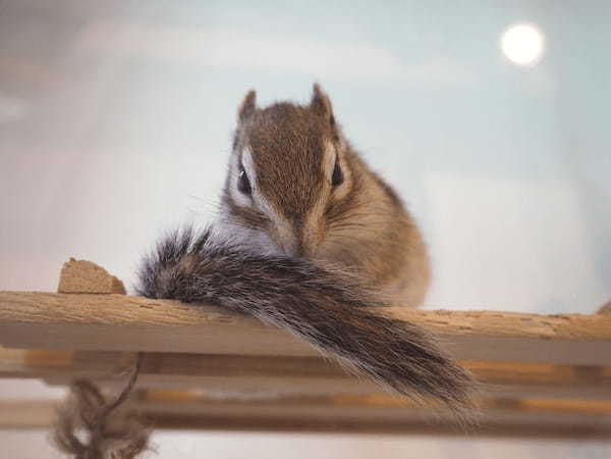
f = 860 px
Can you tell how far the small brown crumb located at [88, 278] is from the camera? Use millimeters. 197 mm from the camera.
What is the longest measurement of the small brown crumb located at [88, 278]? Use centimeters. around 1.5 cm
